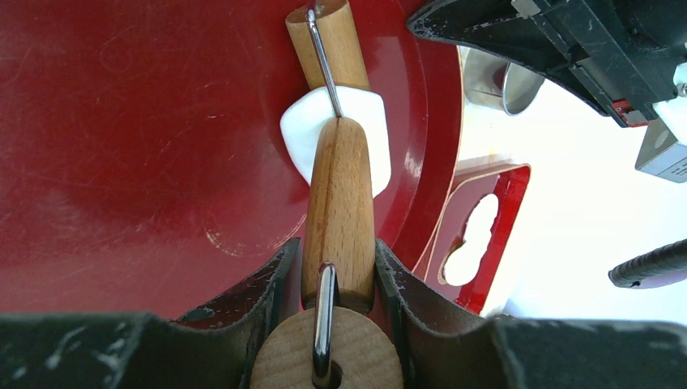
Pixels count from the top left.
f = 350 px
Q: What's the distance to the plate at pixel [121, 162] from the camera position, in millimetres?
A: 147 mm.
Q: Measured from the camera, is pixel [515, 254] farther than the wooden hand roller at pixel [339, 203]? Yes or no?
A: Yes.
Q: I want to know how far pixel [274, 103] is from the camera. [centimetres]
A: 18.0 cm.
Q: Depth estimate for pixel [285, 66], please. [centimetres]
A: 17.6 cm.
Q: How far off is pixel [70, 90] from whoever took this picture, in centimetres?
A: 12.7 cm.
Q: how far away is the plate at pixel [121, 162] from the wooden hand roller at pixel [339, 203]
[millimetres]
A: 95 mm.
